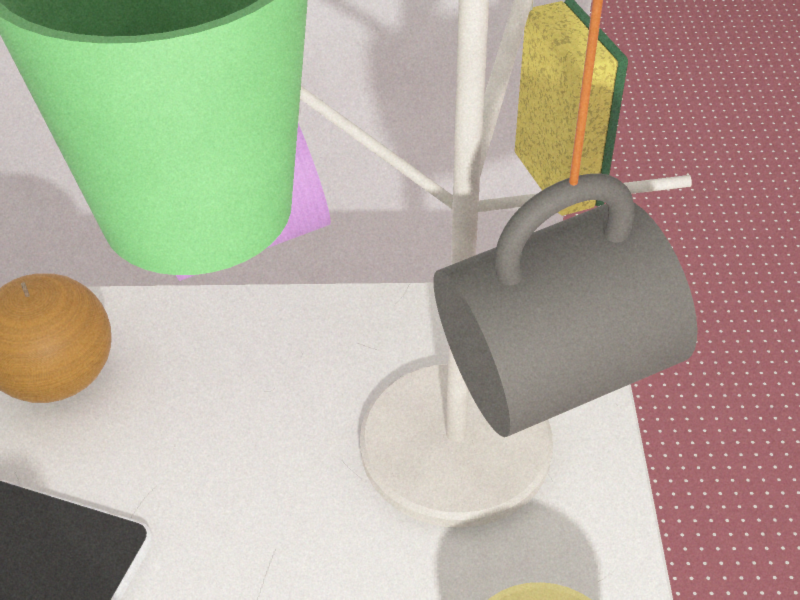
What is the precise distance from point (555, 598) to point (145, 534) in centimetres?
24.0

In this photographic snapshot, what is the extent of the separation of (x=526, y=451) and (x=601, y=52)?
234 millimetres

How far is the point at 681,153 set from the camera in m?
1.821

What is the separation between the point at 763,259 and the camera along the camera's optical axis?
163.7 cm

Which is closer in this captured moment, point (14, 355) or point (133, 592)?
point (133, 592)

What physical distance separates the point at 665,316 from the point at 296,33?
20.3cm

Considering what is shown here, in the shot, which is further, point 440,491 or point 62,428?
point 62,428

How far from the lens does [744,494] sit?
1342 millimetres

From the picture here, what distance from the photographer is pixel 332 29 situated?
2.910 ft

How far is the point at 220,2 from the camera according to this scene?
1.043 feet

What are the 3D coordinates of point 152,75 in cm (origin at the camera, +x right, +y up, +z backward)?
(-5.9, 5.3, -25.0)

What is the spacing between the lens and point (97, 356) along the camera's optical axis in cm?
65.1

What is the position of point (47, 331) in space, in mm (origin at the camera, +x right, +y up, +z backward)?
(-209, -19, -627)

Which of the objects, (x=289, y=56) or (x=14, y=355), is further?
(x=14, y=355)

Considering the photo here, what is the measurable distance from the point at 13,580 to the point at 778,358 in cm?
118.6

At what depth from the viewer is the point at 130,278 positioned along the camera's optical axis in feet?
3.605

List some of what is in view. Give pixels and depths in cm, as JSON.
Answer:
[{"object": "mug", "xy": [566, 306], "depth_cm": 40.3}]

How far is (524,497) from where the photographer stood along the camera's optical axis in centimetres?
60.8
